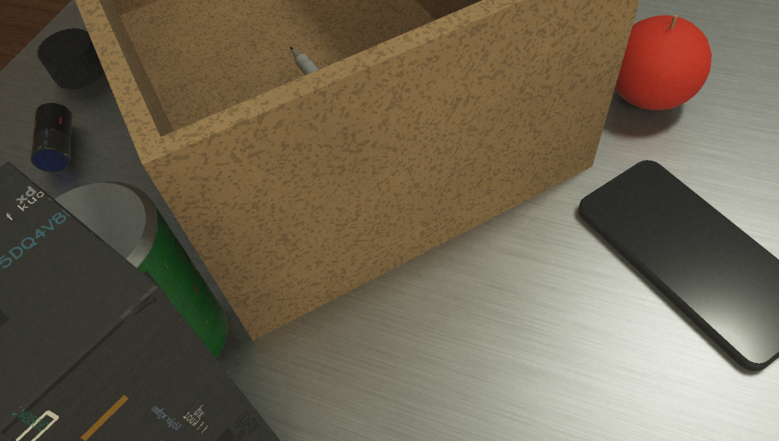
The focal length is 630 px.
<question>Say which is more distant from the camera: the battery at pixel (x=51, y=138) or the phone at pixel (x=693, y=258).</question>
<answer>The battery, I'd say.</answer>
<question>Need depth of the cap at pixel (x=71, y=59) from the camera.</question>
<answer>20.3 in.</answer>
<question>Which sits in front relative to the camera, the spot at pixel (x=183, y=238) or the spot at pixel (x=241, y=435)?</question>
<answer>The spot at pixel (x=241, y=435), by the look of it.</answer>
